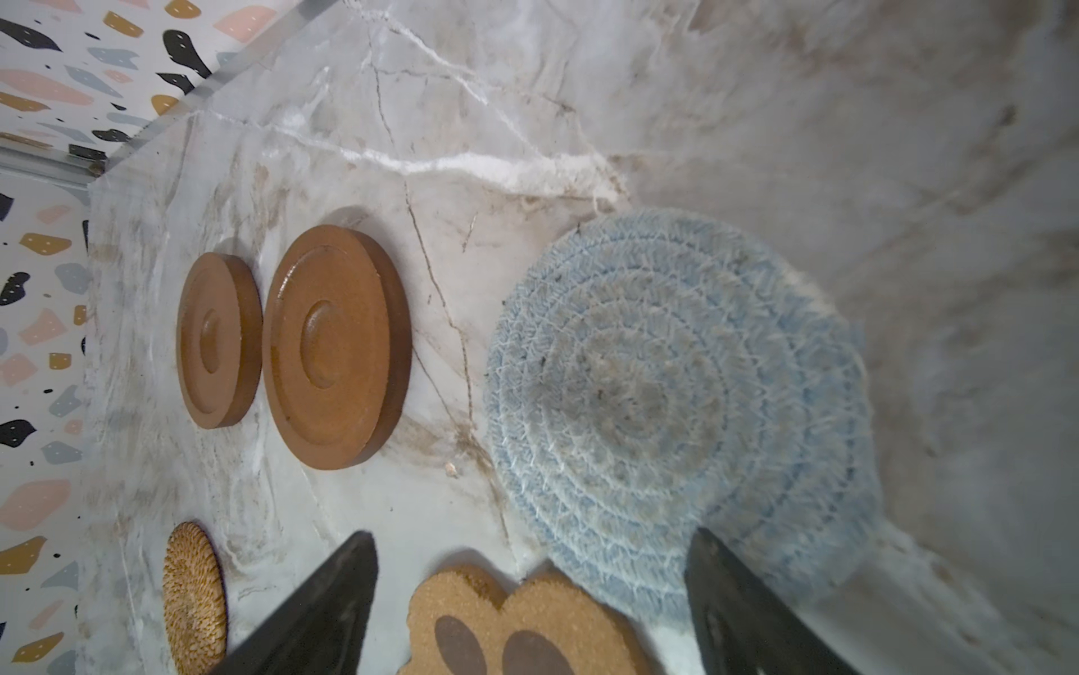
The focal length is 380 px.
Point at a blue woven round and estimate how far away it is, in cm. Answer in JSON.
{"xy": [676, 401], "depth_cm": 10.0}
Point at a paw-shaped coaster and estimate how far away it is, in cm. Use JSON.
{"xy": [545, 631], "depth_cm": 11.9}
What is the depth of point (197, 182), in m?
0.29
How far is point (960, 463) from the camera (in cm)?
7.6
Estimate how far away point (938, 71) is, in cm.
7.9
